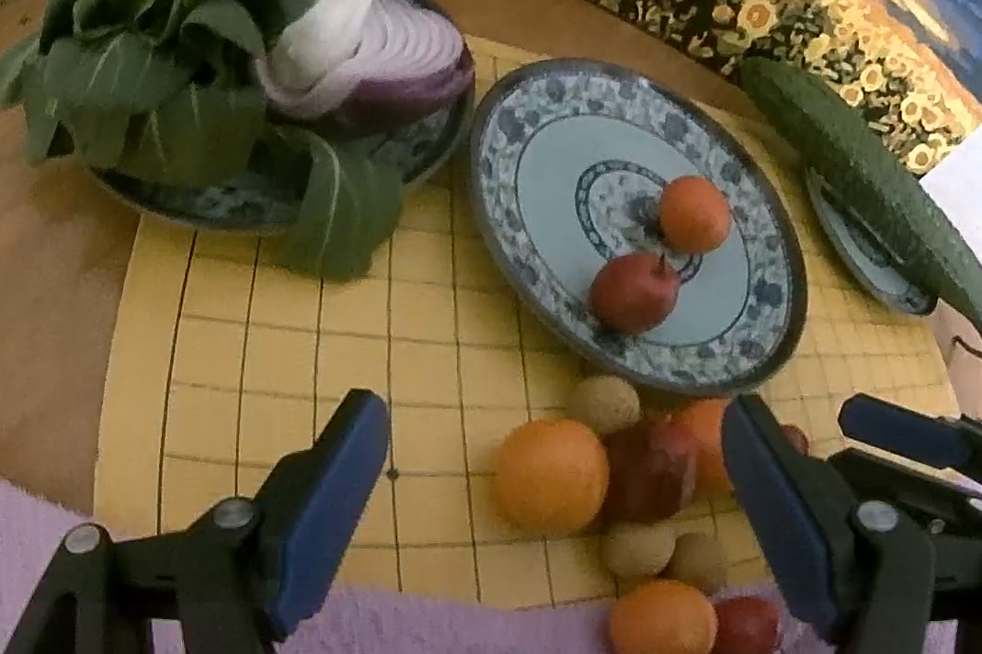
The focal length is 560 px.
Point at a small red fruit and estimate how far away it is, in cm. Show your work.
Location: (635, 292)
Endpoints: (601, 326), (666, 261)
Apparent span = sqrt((666 - 601)^2 + (326 - 261)^2) = 92 px
True span ≈ 3.3 cm
Distance = focal length * true span / apparent span = 560 * 3.3 / 92 = 20.1 cm
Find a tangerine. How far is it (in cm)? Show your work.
Location: (695, 214)
Endpoints: (695, 175), (695, 255)
Apparent span = 255 - 175 = 80 px
True span ≈ 3.5 cm
Distance = focal length * true span / apparent span = 560 * 3.5 / 80 = 24.5 cm
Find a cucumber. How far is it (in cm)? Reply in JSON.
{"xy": [870, 177], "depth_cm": 30.5}
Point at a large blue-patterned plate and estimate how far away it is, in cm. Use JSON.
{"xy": [548, 140], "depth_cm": 25.0}
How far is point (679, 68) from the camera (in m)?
0.366
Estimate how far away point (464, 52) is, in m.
0.193
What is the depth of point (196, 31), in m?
0.116
